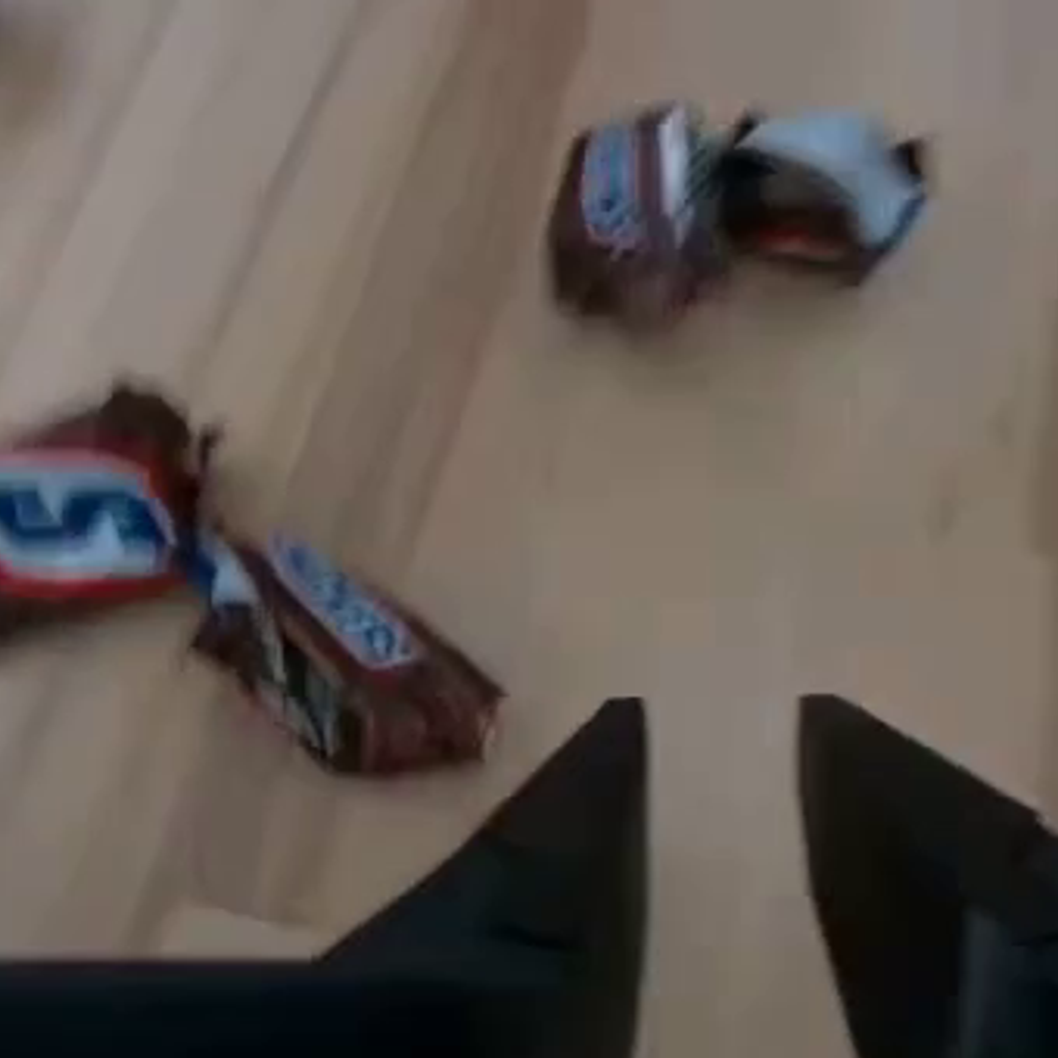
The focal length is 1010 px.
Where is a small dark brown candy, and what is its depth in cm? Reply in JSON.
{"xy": [384, 701], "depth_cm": 15.4}
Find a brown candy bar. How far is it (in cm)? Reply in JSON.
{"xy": [633, 238], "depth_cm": 18.0}
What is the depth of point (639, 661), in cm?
17.4
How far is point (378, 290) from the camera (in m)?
0.196
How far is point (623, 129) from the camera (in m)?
0.186
